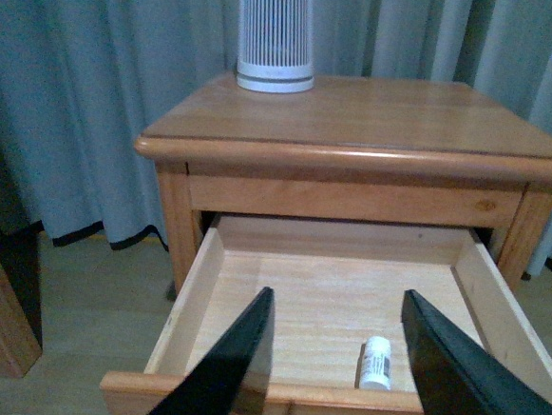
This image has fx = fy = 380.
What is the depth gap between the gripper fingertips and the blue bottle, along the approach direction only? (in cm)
not in frame

